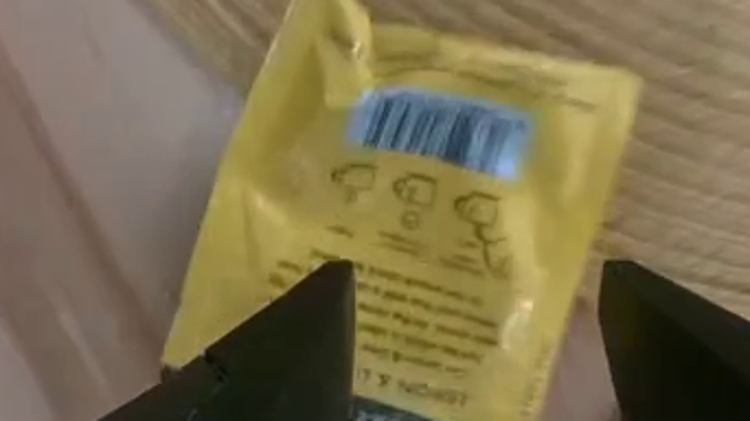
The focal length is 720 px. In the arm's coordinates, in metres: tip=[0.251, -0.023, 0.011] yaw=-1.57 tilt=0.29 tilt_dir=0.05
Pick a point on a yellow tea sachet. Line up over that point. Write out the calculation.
Yellow tea sachet: pixel (417, 226)
Going straight down, the gripper lands at: (486, 283)
Error right in the image ≈ -0.012 m
Error up in the image ≈ 0.009 m
Image right, in the arm's axes = (cos(yaw), sin(yaw)) = (cos(-1.57), sin(-1.57)) = (0.001, -1.000)
Image up, in the arm's axes = (-sin(yaw), cos(yaw)) = (1.000, 0.001)
Move = error right × image right + error up × image up = -0.012 × (0.001, -1.000) + 0.009 × (1.000, 0.001) = (0.009, 0.012) m
Goal = tip + move = (0.251, -0.023) + (0.009, 0.012) = (0.260, -0.011) m
Distance to move = √(0.009² + 0.012²) = 0.015 m
Already lined up (within 0.02 m)? 0.015 < 0.02, so yes
